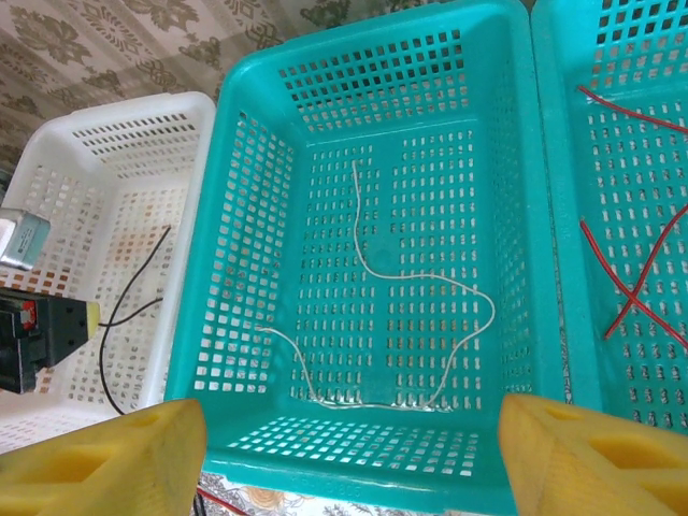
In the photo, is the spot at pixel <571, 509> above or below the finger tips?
Below.
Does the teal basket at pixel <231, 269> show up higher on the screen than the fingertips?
Yes.
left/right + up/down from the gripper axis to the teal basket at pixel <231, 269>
Left by 9.8 cm and down by 9.0 cm.
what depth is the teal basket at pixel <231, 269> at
About 36.1 cm.
